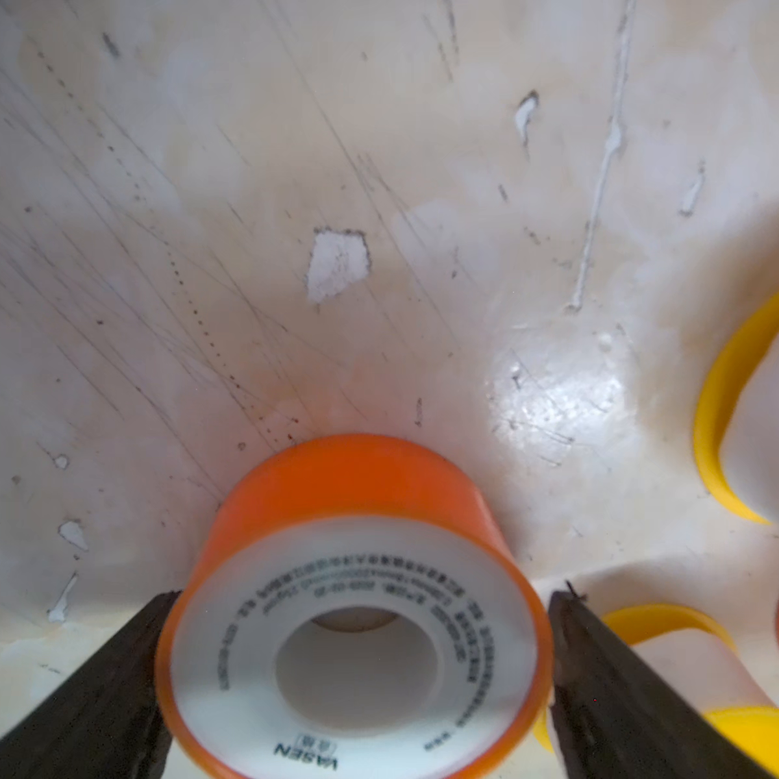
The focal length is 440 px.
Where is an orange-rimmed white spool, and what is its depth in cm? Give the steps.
Position in the image: (385, 577)
Edge pixels: (174, 606), (543, 606)
Span in the image = 543 - 174 = 369 px
Real span: about 6.1 cm
Distance = focal length * real span / span in the image = 440 * 6.1 / 369 = 7.3 cm
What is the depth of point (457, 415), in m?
0.09
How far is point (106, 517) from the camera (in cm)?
9.3
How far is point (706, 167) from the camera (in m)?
0.08
